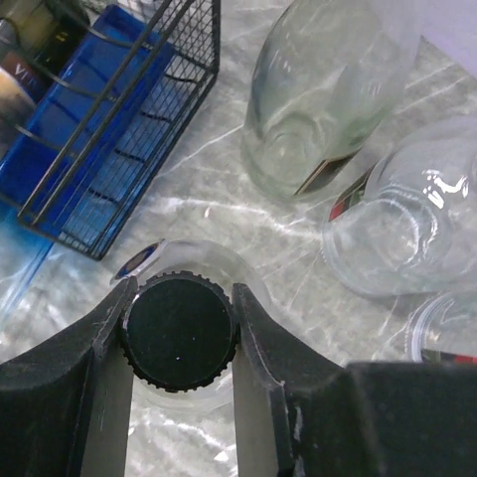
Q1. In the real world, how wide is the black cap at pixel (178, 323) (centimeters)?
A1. 2.7 centimeters

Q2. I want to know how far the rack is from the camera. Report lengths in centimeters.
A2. 36.4 centimeters

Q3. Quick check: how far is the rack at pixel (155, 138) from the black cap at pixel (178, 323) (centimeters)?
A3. 28.2 centimeters

